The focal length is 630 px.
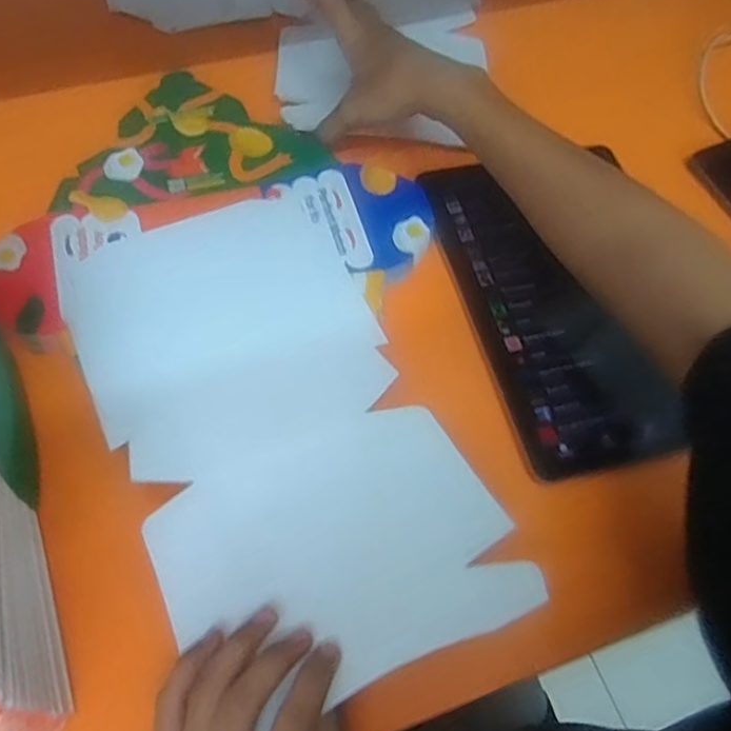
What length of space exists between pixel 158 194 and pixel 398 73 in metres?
0.183

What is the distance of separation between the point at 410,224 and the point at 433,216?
0.065 feet

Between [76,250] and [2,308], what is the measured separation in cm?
6.1

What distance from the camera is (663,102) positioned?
0.587 meters

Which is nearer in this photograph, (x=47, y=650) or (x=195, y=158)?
(x=47, y=650)

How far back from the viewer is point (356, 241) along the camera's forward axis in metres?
0.444

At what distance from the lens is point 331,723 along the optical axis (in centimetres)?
27.9

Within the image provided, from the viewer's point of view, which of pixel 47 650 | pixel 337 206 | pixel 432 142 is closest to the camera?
pixel 47 650

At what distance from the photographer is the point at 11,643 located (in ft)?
0.860

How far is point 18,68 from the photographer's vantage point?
2.005 feet

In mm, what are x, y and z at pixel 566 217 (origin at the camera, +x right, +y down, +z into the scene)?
(110, -81, 365)

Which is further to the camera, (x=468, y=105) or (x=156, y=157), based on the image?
(x=156, y=157)

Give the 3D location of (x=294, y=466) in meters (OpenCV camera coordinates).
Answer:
(-0.042, 0.059, 0.362)

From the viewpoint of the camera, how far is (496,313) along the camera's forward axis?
441 mm

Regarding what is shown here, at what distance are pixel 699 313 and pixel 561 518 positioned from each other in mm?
137

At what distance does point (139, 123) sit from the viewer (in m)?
0.476

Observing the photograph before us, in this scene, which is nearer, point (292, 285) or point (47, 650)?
point (47, 650)

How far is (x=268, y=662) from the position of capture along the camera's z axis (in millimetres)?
272

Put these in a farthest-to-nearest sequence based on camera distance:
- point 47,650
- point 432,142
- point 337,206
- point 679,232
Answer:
point 432,142 > point 337,206 > point 679,232 > point 47,650

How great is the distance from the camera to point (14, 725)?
26.0cm

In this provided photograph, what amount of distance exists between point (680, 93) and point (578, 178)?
290mm

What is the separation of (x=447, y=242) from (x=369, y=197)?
0.065m

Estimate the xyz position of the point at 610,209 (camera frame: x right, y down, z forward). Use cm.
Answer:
(12.7, -8.1, 34.7)
